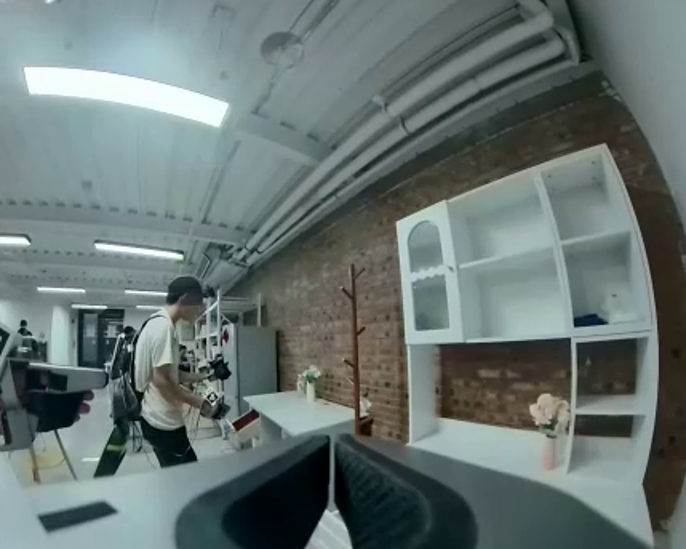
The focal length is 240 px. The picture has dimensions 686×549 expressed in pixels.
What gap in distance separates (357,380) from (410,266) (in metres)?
0.661

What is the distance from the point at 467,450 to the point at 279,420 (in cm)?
120.5

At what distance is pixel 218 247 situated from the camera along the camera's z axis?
3.673 metres

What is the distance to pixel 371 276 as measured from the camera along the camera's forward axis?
1835mm

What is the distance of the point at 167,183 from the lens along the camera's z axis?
217.4 cm

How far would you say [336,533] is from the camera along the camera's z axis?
0.557 meters

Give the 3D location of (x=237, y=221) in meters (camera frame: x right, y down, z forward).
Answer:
(-1.415, -0.748, 3.143)

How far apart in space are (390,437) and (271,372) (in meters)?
1.733

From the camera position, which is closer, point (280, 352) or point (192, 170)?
point (192, 170)

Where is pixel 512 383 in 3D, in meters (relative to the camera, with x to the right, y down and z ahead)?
(0.834, 0.494, 0.969)

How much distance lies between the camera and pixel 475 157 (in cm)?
132.7

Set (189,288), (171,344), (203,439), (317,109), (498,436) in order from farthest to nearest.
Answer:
1. (203,439)
2. (317,109)
3. (189,288)
4. (171,344)
5. (498,436)

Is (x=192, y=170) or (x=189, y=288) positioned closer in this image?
(x=189, y=288)

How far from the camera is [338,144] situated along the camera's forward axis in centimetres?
203.9

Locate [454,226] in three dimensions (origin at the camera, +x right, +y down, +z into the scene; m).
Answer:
(0.516, -0.232, 1.088)

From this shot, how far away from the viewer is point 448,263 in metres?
1.036

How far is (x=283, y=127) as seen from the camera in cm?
177.6

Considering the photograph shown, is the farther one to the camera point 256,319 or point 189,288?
point 256,319

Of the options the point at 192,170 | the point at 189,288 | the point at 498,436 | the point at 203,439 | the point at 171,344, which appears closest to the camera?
the point at 498,436

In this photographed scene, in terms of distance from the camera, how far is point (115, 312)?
4.004 meters

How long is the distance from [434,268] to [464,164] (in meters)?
0.781

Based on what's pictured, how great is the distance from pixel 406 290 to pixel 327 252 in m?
1.277

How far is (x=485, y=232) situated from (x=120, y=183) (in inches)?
126.82
